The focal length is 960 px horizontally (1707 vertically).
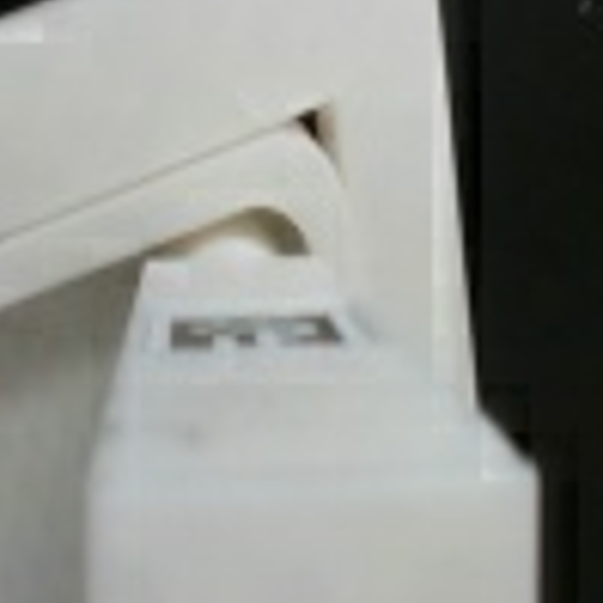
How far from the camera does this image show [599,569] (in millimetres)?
230

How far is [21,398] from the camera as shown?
0.658ft

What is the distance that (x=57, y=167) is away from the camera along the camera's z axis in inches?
6.72

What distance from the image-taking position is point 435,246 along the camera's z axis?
183 millimetres

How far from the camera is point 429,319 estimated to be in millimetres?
185

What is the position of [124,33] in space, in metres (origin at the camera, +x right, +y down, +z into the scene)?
(-0.032, -0.027, 0.170)

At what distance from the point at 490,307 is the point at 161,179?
0.270ft

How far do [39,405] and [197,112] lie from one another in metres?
0.056

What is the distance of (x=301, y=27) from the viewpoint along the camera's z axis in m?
0.175

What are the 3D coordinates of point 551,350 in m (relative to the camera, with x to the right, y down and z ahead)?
(0.056, 0.006, 0.222)

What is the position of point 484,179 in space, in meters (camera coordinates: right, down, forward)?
(0.040, -0.015, 0.215)

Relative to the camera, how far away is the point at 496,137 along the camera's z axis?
214 millimetres

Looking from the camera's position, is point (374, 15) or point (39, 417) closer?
point (374, 15)

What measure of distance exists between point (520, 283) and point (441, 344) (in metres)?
0.040

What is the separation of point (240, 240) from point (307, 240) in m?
0.012

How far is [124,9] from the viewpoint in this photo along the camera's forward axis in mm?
169

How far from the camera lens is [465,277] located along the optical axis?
21.7cm

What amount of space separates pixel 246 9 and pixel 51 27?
35mm

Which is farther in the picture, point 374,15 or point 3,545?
point 3,545

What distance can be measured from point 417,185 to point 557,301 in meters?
0.055
